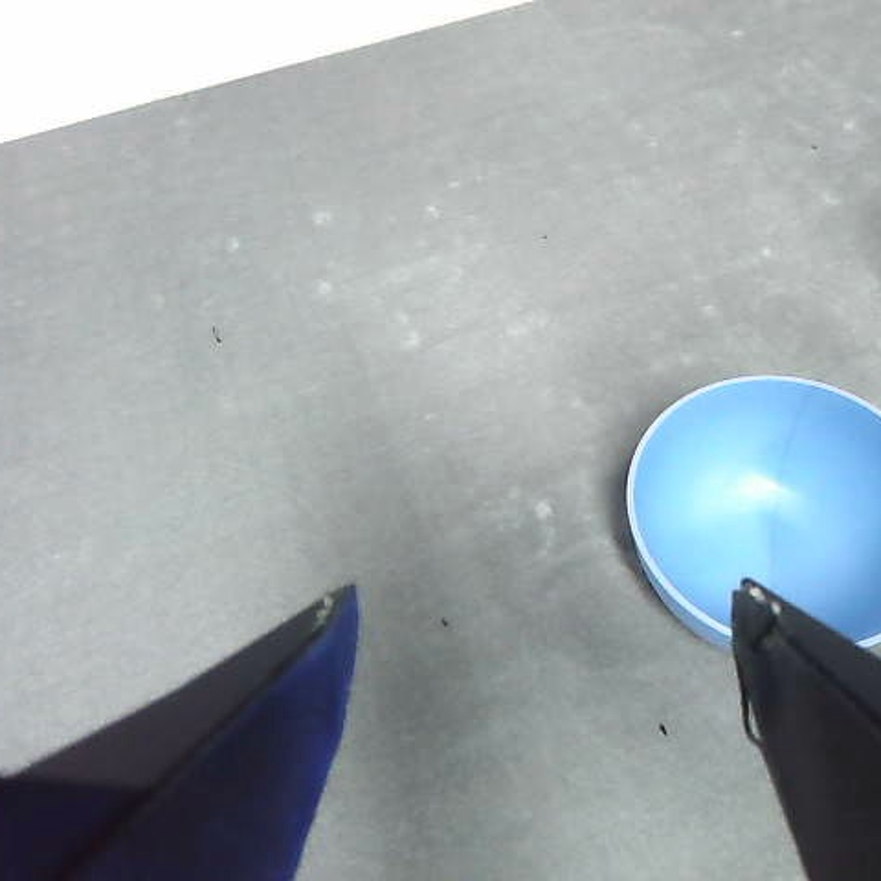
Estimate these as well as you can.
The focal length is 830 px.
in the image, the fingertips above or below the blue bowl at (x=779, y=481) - below
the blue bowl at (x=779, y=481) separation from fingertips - 14 inches
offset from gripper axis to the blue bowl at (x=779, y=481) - right: 5 inches; down: 4 inches
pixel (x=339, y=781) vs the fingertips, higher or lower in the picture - lower
